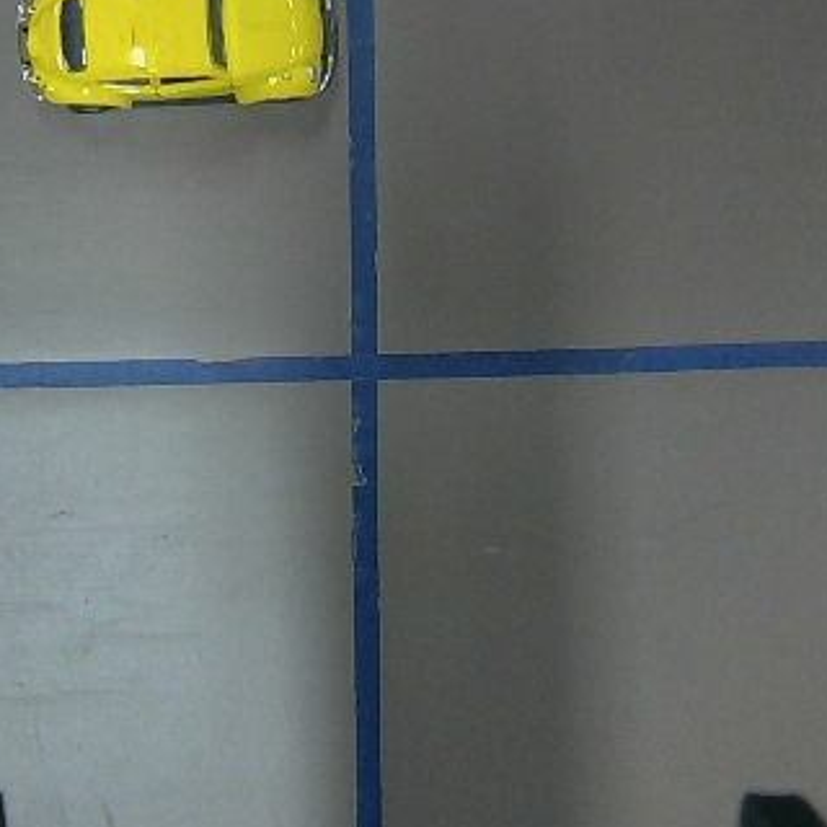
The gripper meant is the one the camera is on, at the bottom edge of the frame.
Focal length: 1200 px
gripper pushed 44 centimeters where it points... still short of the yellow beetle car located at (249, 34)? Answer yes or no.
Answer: no
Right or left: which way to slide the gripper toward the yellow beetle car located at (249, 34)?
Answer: For the yellow beetle car located at (249, 34), it's left.
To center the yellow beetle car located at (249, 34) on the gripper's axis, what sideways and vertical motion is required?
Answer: To center the yellow beetle car located at (249, 34) on the tool axis, the gripper moves 2.0 centimeters left and 15.5 centimeters up.
